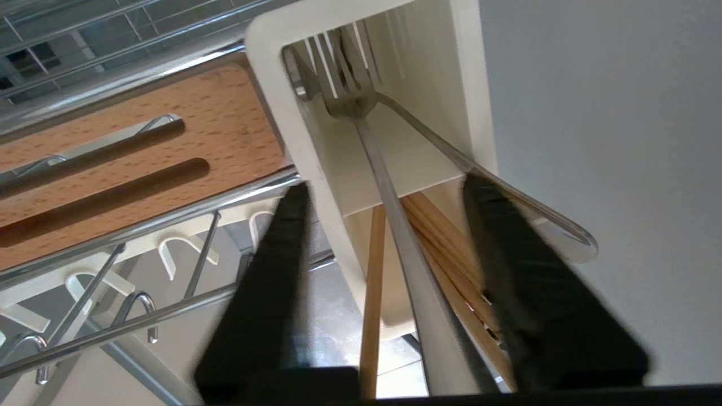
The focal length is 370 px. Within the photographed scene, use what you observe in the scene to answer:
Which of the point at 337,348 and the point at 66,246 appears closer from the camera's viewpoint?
the point at 66,246

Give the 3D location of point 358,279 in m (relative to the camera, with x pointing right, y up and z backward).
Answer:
(-0.001, -0.035, -0.180)

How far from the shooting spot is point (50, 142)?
138mm

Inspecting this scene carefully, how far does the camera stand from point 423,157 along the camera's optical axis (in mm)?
178

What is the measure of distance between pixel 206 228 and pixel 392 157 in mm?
154

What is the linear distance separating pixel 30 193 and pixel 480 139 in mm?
182

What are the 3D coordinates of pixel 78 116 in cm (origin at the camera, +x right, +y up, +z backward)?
(-10.4, 3.4, -13.5)

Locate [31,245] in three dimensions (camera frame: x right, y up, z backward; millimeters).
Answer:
(-136, -16, -152)

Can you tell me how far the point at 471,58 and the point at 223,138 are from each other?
0.100m

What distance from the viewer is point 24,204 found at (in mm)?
146

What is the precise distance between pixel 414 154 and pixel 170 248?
199 mm

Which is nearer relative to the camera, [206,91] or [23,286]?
[206,91]

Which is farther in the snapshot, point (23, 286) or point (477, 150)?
point (23, 286)

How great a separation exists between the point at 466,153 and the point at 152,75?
128mm

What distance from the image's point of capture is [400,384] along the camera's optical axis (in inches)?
46.62

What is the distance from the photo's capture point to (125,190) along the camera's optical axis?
15.2cm

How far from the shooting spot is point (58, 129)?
0.136 metres

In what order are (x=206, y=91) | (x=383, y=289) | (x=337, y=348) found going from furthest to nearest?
(x=337, y=348)
(x=383, y=289)
(x=206, y=91)

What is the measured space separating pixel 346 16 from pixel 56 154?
122 mm

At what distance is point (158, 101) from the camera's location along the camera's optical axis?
0.134m

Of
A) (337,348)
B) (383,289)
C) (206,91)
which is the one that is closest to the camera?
(206,91)

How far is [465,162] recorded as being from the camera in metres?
0.160

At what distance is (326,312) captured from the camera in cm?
97.0
